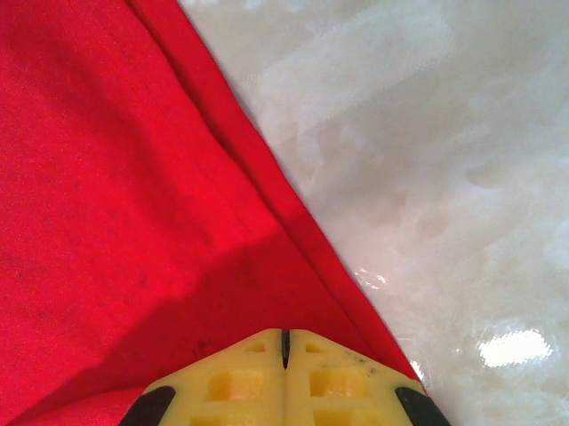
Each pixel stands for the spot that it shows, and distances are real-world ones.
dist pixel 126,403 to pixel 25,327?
~65 millimetres
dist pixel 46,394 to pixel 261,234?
~153 millimetres
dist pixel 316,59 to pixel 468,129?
~54 millimetres
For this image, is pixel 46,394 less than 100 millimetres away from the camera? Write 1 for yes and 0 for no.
0
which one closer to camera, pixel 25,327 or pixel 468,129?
pixel 468,129
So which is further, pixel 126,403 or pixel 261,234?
pixel 126,403
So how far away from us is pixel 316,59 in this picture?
~118 millimetres
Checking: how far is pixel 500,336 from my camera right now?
~121 millimetres
